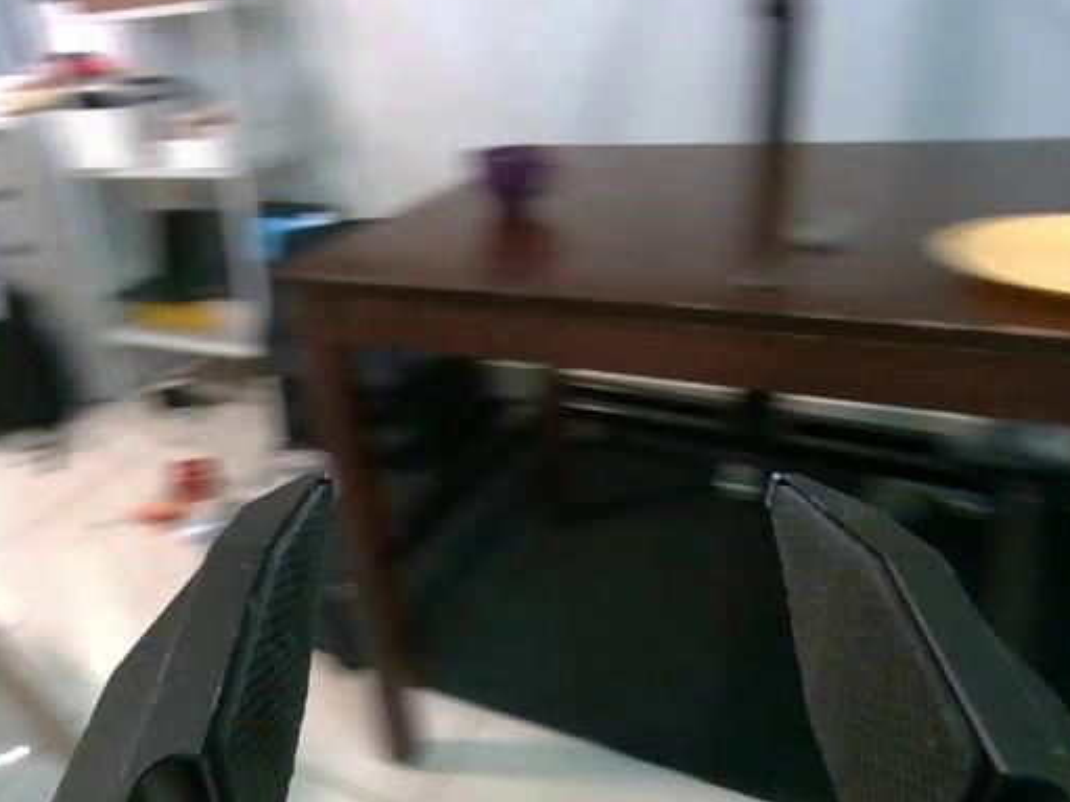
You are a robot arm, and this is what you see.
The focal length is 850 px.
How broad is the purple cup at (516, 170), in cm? ~7.0cm
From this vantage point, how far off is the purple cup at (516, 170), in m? ~0.908m
